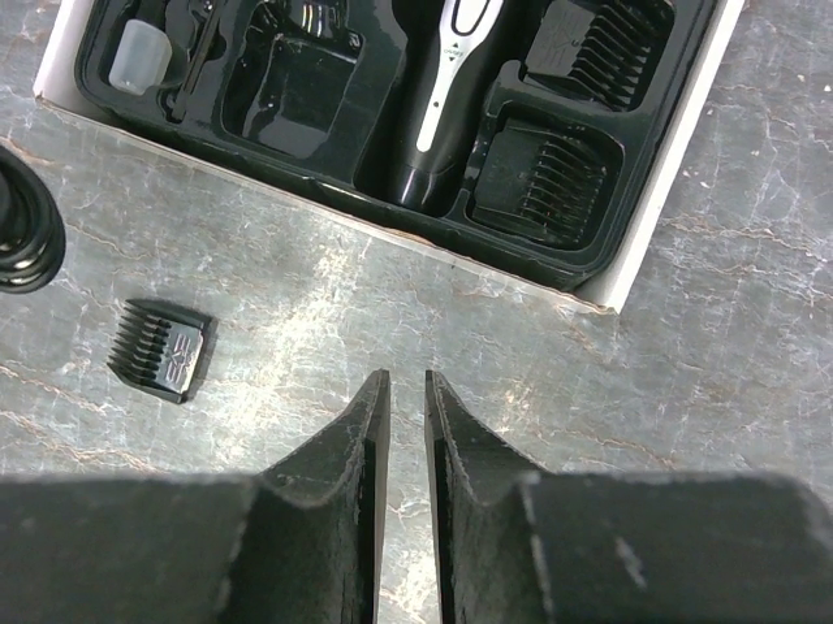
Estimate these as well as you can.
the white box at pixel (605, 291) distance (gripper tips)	100mm.
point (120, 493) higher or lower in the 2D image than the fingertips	Lower.
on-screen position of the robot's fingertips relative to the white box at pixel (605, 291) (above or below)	Below.
